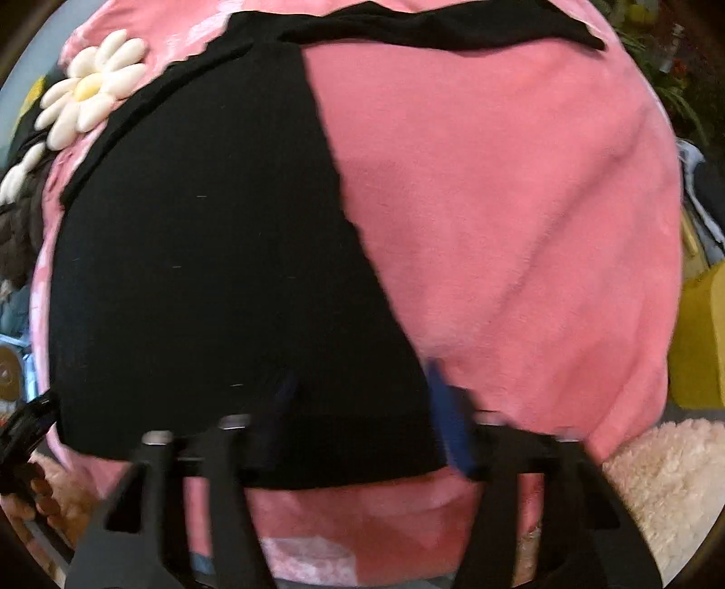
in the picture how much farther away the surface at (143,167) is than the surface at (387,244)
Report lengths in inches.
0.9 inches.
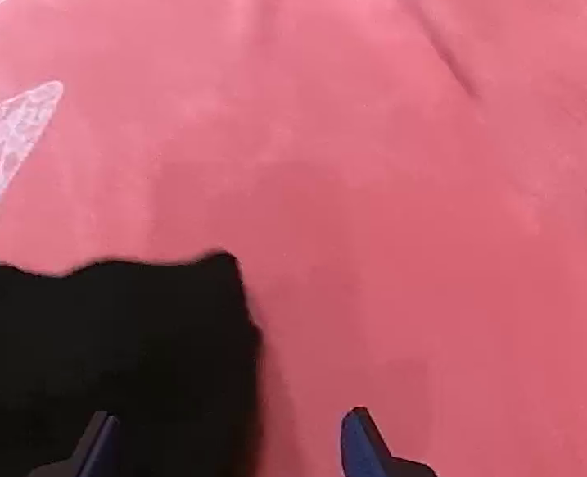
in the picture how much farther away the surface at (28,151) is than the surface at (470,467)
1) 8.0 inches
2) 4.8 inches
2
